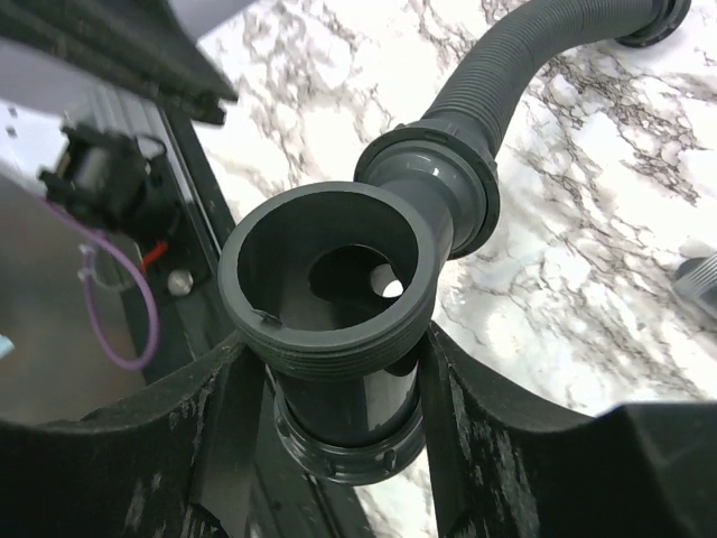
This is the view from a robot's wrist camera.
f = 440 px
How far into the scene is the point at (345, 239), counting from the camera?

The point at (345, 239) has a depth from the camera of 14.4 centimetres.

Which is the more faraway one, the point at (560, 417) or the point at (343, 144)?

As for the point at (560, 417) and the point at (343, 144), the farther away is the point at (343, 144).

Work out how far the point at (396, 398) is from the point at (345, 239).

A straight line from the point at (396, 398) to the point at (345, 239) would be 5.3 centimetres long.

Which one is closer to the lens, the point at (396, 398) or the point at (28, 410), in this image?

Looking at the point at (396, 398) and the point at (28, 410), the camera sits closer to the point at (396, 398).

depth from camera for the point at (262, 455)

As far as I can tell, the point at (262, 455) is 40.8 centimetres from the camera.

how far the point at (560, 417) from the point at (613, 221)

The distance of the point at (560, 417) from the point at (613, 221) is about 38.0 centimetres.

